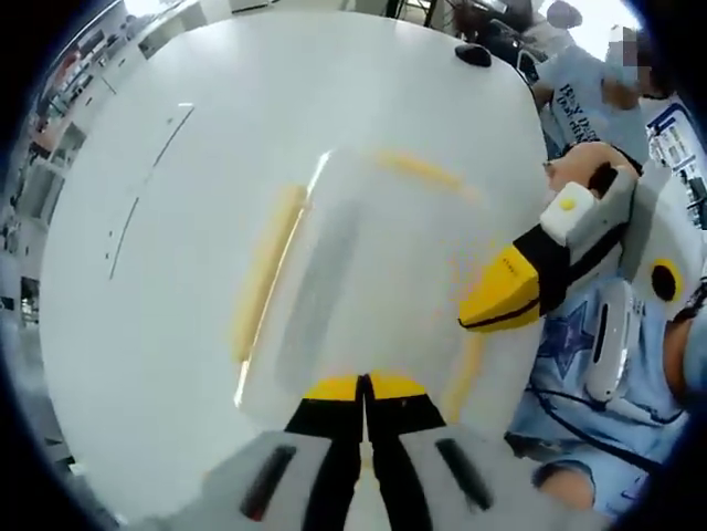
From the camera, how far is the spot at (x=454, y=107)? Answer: The spot at (x=454, y=107) sits about 25.5cm away.
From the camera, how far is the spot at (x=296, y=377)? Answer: The spot at (x=296, y=377) sits about 18.8cm away.
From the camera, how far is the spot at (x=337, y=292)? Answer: The spot at (x=337, y=292) sits about 20.4cm away.
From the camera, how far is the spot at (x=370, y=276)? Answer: The spot at (x=370, y=276) sits about 20.8cm away.
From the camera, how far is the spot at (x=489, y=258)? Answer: The spot at (x=489, y=258) sits about 21.9cm away.
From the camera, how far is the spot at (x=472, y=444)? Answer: The spot at (x=472, y=444) sits about 4.3cm away.
